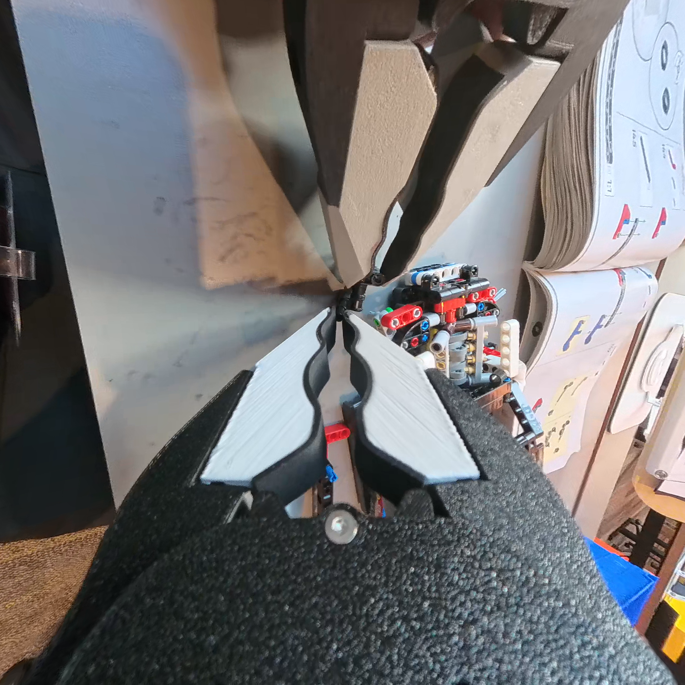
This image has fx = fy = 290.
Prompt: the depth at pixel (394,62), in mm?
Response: Around 67 mm

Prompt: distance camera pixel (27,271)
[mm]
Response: Around 104 mm

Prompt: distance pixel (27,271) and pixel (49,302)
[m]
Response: Around 0.012 m

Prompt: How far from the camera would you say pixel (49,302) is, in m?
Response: Around 0.109 m

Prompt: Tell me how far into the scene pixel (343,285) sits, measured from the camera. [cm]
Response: Around 16.4 cm

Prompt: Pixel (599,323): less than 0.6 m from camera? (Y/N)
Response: Y

